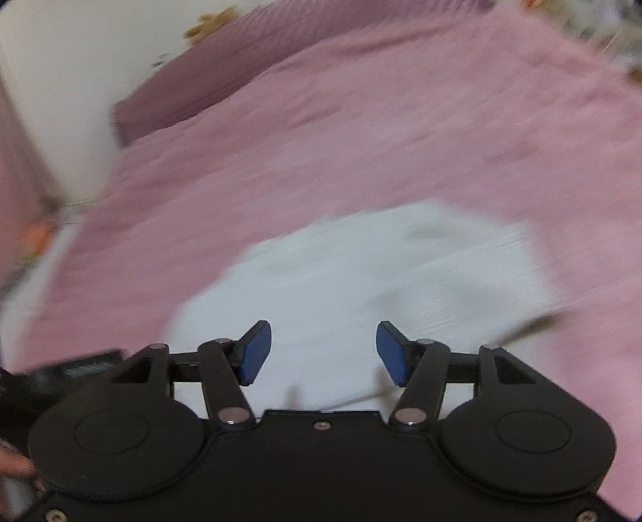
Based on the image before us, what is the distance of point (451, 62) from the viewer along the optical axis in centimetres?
63.8

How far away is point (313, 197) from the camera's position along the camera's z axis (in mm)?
439

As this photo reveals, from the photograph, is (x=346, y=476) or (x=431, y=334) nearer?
(x=346, y=476)

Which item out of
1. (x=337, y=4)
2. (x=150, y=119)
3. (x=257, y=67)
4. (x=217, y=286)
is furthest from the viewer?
(x=150, y=119)

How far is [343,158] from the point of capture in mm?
509

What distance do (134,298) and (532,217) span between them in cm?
58.1

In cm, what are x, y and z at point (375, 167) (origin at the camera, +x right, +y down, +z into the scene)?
(7.9, -14.4, 44.2)

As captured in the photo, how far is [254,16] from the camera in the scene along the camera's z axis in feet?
3.18

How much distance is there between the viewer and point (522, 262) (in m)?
0.21

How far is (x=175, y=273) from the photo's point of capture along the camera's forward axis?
43.4 cm

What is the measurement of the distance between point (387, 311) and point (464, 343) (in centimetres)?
6.9

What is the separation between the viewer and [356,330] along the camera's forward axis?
233mm

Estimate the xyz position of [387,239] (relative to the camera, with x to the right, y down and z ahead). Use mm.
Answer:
(63, -21, 295)

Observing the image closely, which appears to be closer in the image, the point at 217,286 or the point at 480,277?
the point at 480,277

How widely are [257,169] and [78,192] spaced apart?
1.17 meters

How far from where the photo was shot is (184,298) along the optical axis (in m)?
0.37

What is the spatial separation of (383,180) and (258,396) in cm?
32.0

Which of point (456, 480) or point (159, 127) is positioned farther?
point (159, 127)

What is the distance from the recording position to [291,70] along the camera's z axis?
937 mm

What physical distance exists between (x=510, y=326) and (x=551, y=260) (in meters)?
0.08

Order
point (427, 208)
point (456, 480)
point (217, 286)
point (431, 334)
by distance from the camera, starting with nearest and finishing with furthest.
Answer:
point (456, 480), point (431, 334), point (427, 208), point (217, 286)

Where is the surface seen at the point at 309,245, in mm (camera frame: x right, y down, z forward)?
(-18, -18, 345)

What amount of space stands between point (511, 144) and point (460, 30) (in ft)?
2.54
